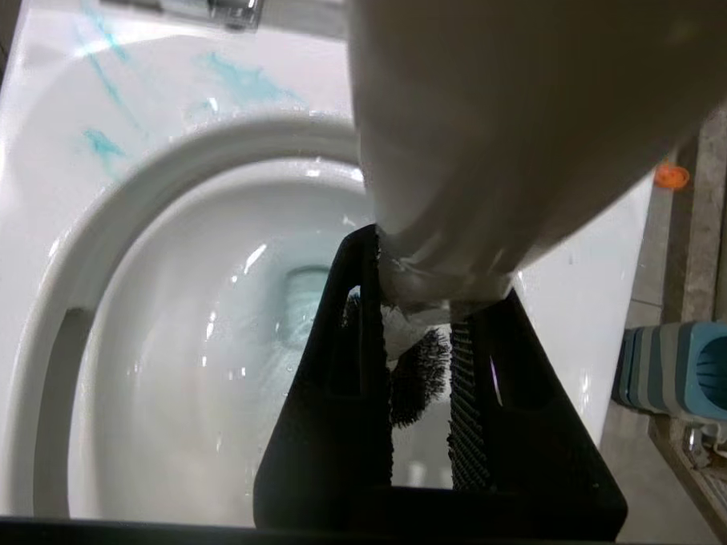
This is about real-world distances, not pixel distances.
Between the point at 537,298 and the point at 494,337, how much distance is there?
22.5 centimetres

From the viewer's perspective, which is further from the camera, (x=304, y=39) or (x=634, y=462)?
(x=634, y=462)

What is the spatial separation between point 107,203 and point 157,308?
0.11 metres

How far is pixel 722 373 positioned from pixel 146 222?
1.949 feet

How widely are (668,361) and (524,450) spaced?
60.9 cm

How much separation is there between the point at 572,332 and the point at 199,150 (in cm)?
25.1

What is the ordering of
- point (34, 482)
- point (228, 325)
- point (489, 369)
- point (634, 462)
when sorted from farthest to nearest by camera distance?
point (634, 462)
point (228, 325)
point (34, 482)
point (489, 369)

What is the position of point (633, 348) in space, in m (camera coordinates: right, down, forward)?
(0.347, 0.097, 0.665)

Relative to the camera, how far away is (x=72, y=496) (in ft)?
1.05

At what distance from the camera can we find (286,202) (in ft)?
1.30

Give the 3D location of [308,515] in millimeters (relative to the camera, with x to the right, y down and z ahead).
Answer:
(-7, 33, 69)

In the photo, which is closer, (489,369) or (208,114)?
(489,369)

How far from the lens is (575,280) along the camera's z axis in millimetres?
307

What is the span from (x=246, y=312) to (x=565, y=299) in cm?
26.7

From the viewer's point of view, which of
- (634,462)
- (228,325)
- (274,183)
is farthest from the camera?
(634,462)

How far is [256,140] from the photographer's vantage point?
332 mm

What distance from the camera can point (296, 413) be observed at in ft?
0.26

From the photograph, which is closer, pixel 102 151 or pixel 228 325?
pixel 102 151

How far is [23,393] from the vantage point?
0.935 ft

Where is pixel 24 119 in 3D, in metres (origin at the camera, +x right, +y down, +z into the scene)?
(-0.199, -0.090, 0.301)

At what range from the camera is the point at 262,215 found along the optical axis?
406 mm

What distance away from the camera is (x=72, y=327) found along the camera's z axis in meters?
0.32

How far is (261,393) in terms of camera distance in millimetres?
451
